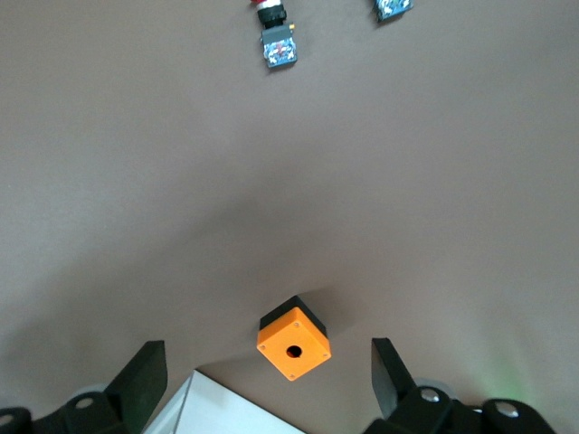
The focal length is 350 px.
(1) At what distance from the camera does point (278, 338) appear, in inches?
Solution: 18.5 in
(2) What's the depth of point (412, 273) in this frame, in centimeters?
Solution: 50.9 cm
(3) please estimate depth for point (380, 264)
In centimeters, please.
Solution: 50.3 cm
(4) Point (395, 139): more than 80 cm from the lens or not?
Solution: Nope
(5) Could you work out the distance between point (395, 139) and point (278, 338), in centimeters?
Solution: 30.3 cm
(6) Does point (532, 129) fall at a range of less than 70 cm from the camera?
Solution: Yep
